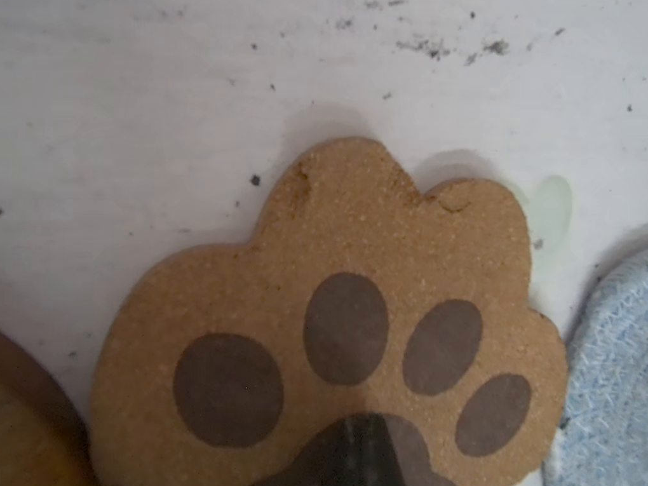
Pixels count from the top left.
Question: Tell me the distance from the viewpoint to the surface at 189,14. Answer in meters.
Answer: It's roughly 0.082 m from the lens.

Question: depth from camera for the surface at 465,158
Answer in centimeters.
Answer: 10.6 cm, roughly.

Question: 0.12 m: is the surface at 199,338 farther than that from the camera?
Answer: nope

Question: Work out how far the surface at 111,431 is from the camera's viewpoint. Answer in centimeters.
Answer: I'd say 8.5 cm.

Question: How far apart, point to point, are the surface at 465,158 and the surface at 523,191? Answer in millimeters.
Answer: It comes to 21 mm.

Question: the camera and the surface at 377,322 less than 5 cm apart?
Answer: nope

